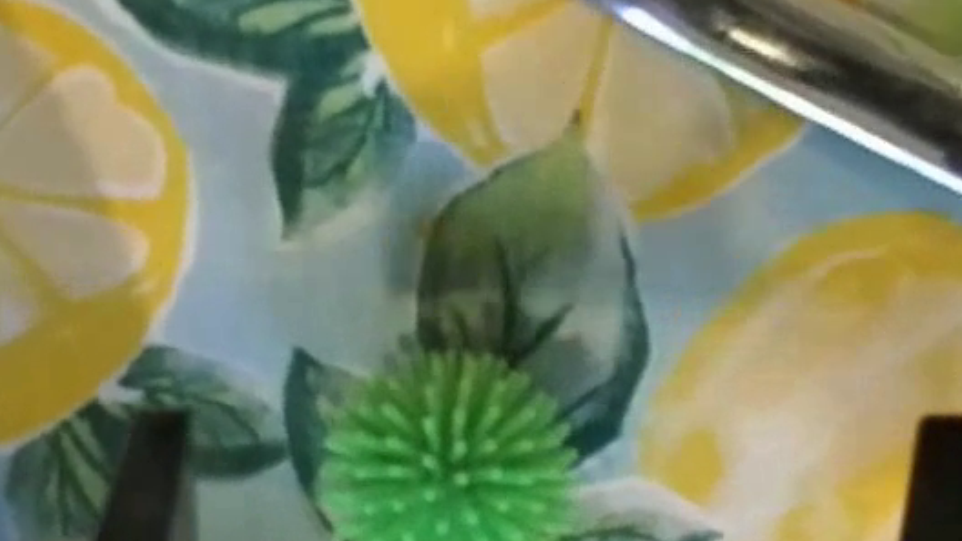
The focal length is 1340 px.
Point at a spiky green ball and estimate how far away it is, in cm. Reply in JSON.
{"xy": [443, 478], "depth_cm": 19.3}
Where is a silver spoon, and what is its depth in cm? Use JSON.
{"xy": [727, 8], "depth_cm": 18.9}
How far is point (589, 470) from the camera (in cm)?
21.9
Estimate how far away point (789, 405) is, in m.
0.208
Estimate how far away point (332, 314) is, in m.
0.218
